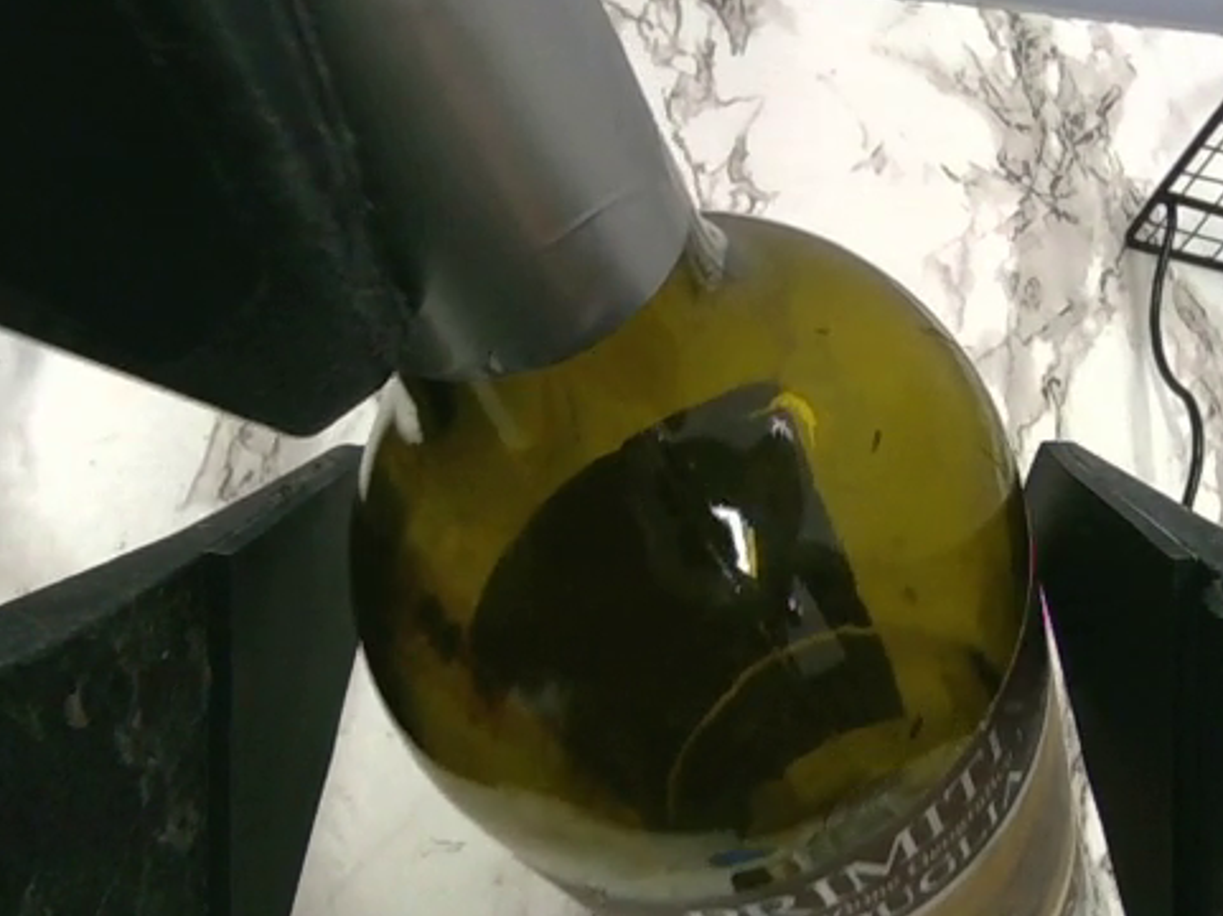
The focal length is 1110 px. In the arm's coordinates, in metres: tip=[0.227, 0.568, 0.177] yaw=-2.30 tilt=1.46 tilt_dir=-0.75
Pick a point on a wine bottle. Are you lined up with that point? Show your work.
Wine bottle: pixel (692, 555)
Going straight down, the gripper lands at: (709, 468)
Offset right in the image ≈ -0.009 m
Offset up in the image ≈ -0.031 m
Image right, in the arm's axes = (cos(yaw), sin(yaw)) = (cos(-2.30), sin(-2.30)) = (-0.666, -0.746)
Image up, in the arm's axes = (-sin(yaw), cos(yaw)) = (0.746, -0.666)
Move = offset right * image right + offset up * image up = -0.009 * (-0.666, -0.746) + (-0.031) * (0.746, -0.666) = (-0.017, 0.027) m
New position = tip + move = (0.227, 0.568) + (-0.017, 0.027) = (0.210, 0.595) m
Length of the move = sqrt((-0.017)^2 + 0.027^2) = 0.032 m
Lined up (within 0.02 m)? 0.032 >= 0.02, so no
